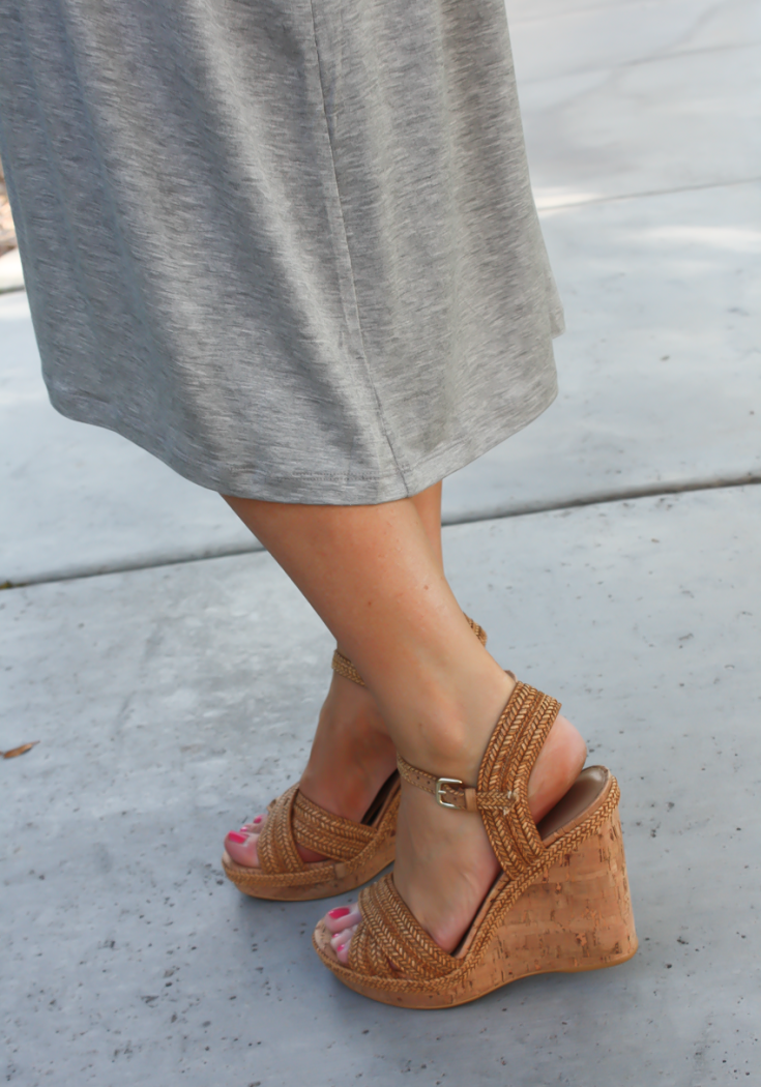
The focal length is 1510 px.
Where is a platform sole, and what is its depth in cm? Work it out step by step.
Position in the image: (533, 930)
Opposite edges: (374, 999), (626, 888)
Apparent span = sqrt((626 - 374)**2 + (999 - 888)**2) = 275 px
Physical span ~ 18.5 cm
Depth = focal length * physical span / apparent span = 1510 * 18.5 / 275 = 101.6 cm
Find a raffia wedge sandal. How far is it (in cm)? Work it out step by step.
Position in the image: (526, 895)
Opposite edges: (393, 1002), (609, 772)
Apparent span = sqrt((609 - 393)**2 + (1002 - 772)**2) = 316 px
Physical span ~ 21.0 cm
Depth = focal length * physical span / apparent span = 1510 * 21.0 / 316 = 100.3 cm
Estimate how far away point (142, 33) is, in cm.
82.3
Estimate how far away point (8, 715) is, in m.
1.376
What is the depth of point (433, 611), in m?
0.934
